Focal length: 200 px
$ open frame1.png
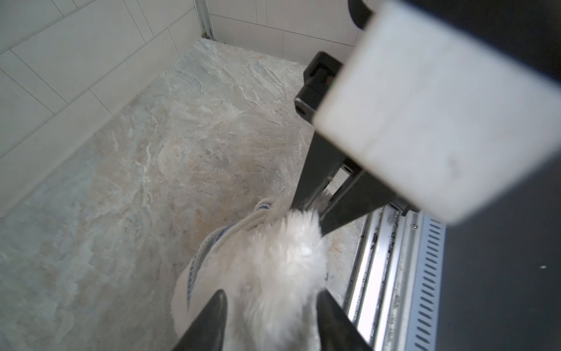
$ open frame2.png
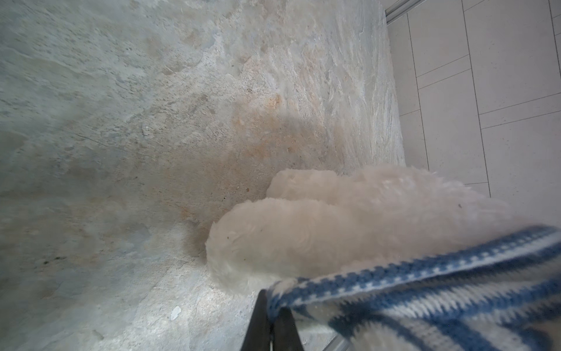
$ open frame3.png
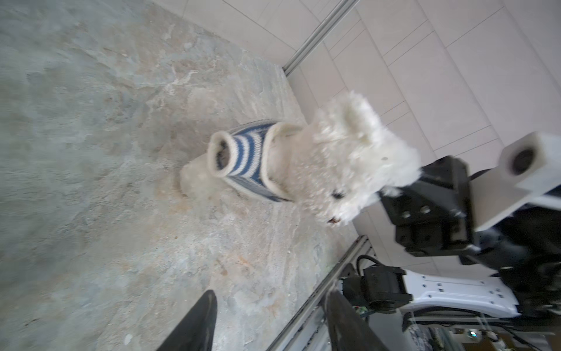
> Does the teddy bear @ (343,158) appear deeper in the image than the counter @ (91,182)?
no
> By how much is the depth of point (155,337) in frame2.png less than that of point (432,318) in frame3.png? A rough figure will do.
50 cm
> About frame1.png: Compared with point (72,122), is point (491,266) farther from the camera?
no
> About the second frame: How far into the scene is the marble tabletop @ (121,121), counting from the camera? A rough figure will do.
roughly 14 cm
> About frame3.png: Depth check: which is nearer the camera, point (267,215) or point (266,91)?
point (267,215)
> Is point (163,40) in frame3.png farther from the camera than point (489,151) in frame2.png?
no
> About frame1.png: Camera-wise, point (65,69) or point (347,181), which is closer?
point (347,181)
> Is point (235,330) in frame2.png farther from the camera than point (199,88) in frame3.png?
no
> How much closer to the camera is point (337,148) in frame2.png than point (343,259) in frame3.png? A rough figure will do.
24 cm
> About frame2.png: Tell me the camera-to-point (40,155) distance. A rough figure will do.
roughly 12 cm
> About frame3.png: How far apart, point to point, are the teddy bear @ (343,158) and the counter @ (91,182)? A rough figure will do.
roughly 30 cm
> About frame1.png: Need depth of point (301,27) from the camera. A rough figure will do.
roughly 62 cm
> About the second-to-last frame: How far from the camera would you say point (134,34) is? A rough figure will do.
roughly 15 cm
